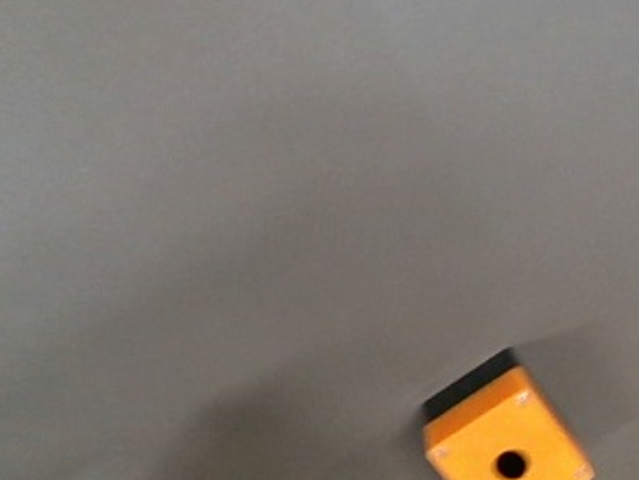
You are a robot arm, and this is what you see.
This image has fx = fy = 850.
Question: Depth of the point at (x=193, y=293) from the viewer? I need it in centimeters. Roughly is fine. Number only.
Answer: 54

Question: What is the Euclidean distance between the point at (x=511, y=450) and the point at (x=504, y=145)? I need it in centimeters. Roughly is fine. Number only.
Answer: 19

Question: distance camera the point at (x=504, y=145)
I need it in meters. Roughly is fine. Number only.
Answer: 0.50

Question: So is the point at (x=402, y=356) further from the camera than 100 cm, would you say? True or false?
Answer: False.

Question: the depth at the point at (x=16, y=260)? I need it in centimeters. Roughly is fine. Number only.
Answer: 54

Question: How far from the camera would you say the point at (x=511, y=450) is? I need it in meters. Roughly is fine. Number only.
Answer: 0.50

